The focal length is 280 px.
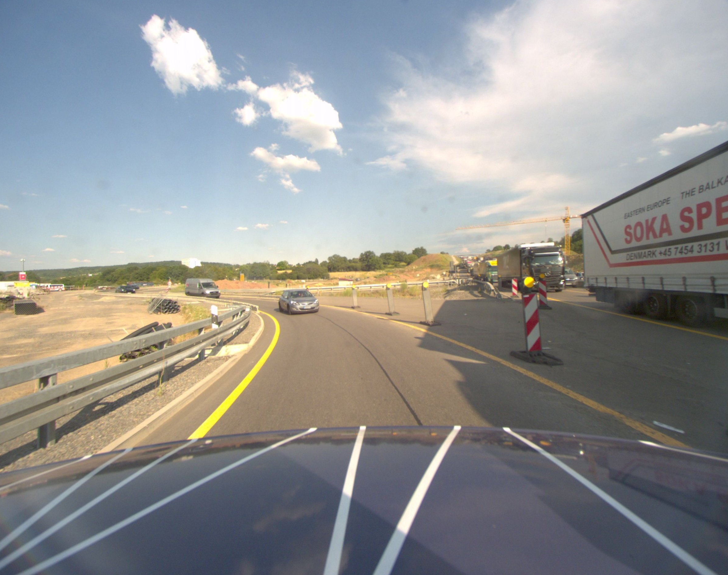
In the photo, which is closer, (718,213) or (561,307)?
(718,213)

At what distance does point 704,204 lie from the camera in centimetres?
621

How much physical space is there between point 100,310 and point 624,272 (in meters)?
37.2

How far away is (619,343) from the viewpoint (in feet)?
21.3

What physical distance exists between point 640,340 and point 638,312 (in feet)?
10.5

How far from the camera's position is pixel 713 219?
5980mm

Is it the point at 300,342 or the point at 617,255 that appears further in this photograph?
the point at 617,255

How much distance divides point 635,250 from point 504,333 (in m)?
4.92

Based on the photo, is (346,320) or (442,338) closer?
(442,338)

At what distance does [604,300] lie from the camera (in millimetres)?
10889

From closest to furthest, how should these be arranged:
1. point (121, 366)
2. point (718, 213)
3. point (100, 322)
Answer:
point (121, 366) < point (718, 213) < point (100, 322)

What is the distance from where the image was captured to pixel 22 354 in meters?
12.5

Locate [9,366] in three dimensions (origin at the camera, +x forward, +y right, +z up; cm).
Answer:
(1049, -1340, -297)

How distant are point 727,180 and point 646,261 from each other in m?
2.98

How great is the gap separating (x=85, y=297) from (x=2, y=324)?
32642 millimetres

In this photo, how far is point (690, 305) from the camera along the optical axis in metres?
6.87

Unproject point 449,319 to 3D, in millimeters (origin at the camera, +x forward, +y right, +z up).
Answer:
(11651, 3544, -1316)

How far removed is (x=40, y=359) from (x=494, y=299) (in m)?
23.3

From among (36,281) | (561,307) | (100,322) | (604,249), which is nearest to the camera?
(604,249)

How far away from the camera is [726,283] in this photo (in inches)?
228

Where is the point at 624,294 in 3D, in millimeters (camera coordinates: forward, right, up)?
(9359, 8690, -229)

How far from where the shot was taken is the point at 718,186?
5828mm

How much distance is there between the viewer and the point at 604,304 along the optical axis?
10.9 meters
